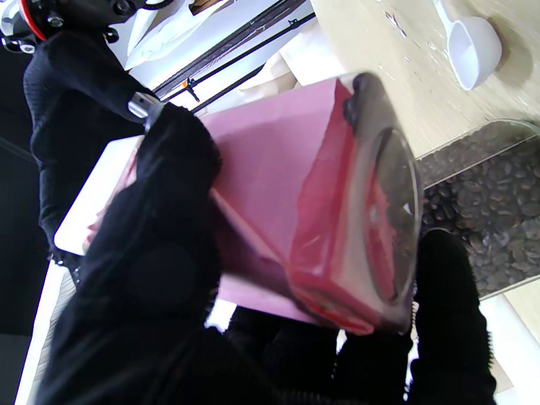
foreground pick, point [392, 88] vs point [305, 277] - Point [305, 277].
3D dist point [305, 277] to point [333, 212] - 16 millimeters.
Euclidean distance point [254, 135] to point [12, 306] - 2778 millimeters.
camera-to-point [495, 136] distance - 209 millimeters.
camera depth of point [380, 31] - 437 millimeters.
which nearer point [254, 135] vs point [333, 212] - Point [333, 212].
